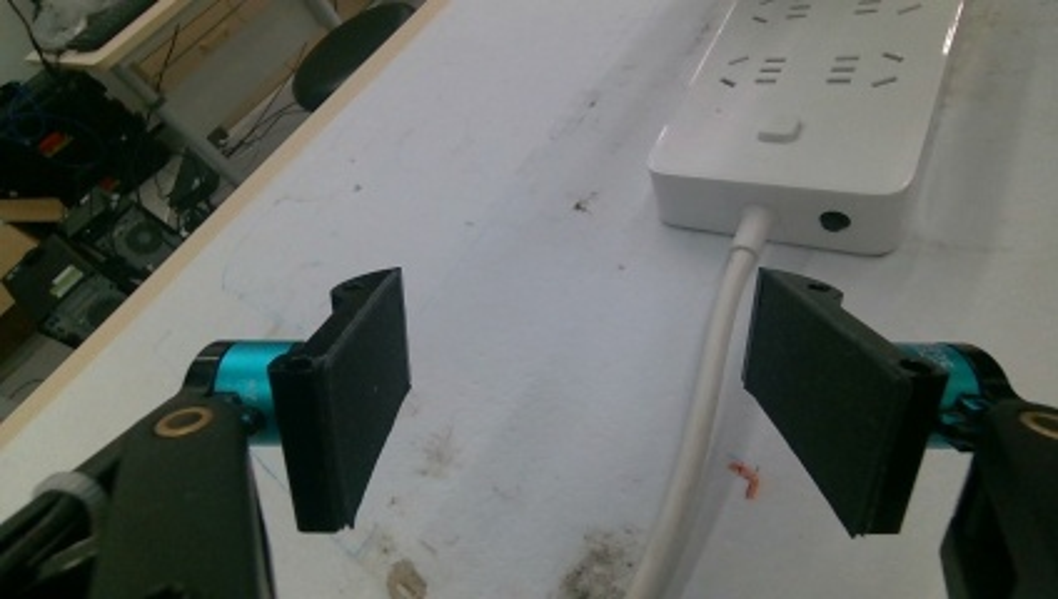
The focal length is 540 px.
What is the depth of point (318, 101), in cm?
106.4
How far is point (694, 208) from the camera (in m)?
0.203
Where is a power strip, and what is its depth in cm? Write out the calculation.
Position in the image: (794, 136)
Endpoints: (690, 94), (929, 130)
Size in the image = sqrt((929 - 690)^2 + (130 - 94)^2) = 242 px
Actual size: about 8.3 cm
Distance from the camera = focal length * actual size / size in the image = 540 * 8.3 / 242 = 18.5 cm
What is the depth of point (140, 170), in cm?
222.2
